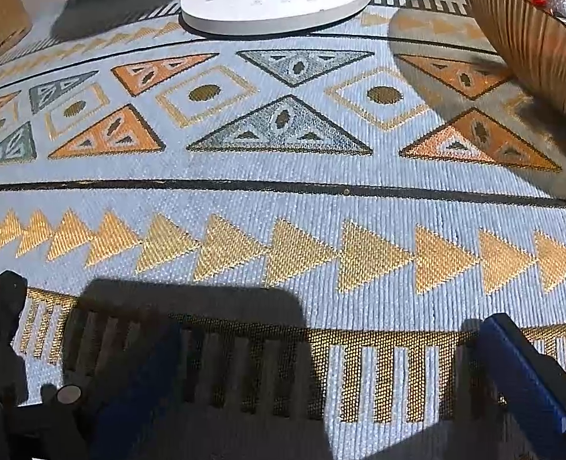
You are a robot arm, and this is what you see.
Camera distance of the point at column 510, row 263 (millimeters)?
115 mm
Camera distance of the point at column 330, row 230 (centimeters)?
13 cm
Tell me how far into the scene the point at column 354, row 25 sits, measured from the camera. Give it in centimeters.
21 cm
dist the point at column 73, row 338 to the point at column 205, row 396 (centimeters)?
6 cm
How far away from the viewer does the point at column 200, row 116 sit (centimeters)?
18 cm
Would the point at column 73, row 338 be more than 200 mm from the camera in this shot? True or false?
false
